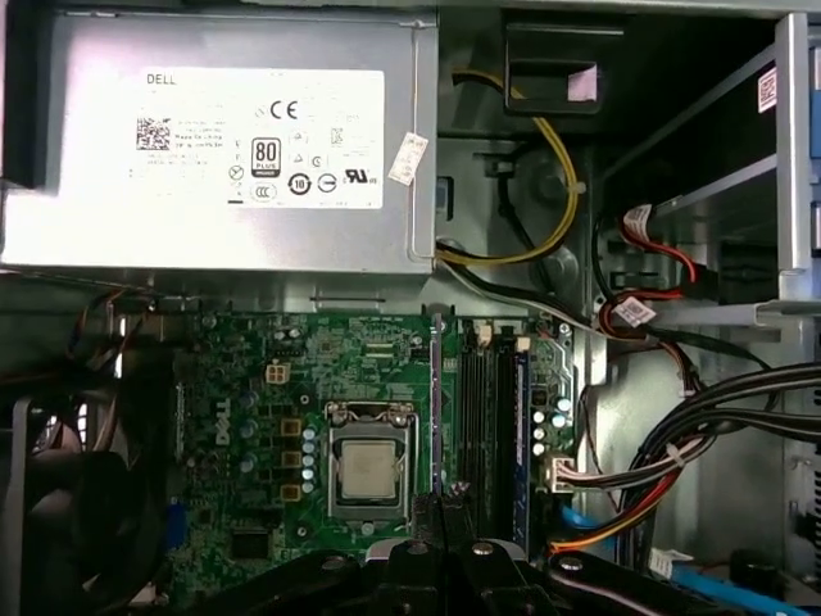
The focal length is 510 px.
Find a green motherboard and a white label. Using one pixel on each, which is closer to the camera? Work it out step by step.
Green motherboard: pixel (303, 452), depth ≈ 29.0 cm
White label: pixel (228, 137), depth ≈ 15.3 cm
Compare the depths: 15.3 < 29.0
Closer: white label
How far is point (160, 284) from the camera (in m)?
0.214
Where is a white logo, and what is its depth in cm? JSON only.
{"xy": [223, 416], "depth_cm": 29.1}
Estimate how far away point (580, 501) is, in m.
0.303
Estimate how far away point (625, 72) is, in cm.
21.3
